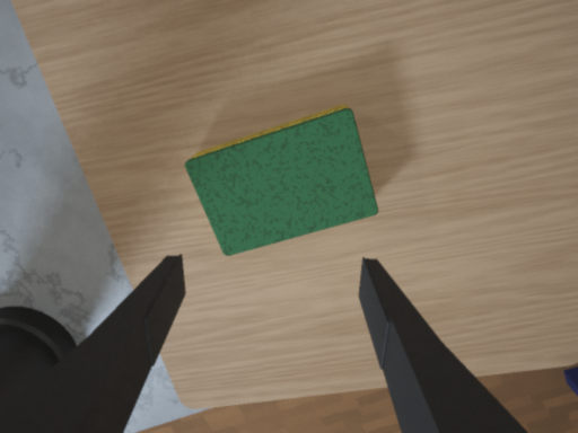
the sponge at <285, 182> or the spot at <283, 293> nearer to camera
The sponge at <285, 182>.
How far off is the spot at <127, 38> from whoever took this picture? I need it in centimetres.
Looks like 24.1 centimetres.
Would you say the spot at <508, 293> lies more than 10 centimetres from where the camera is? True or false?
True.
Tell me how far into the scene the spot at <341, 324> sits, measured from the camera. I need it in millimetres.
That's 318 millimetres.
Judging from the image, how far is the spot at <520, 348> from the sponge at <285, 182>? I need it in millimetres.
They're about 253 millimetres apart.
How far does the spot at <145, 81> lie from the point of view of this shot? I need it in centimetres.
I'd estimate 25.0 centimetres.
